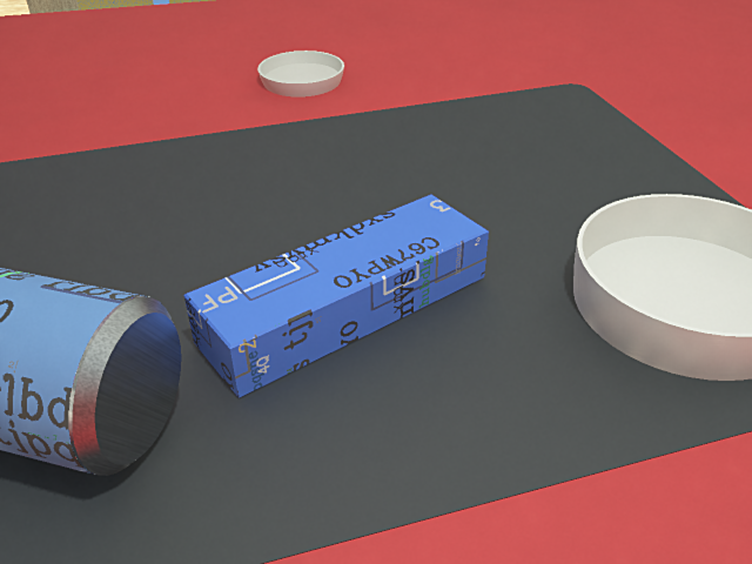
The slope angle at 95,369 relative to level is 55°.
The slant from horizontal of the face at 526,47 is 0°.
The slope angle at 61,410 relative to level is 62°.
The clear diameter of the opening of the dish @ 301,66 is 5 centimeters.
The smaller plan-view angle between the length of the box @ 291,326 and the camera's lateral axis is 36°.
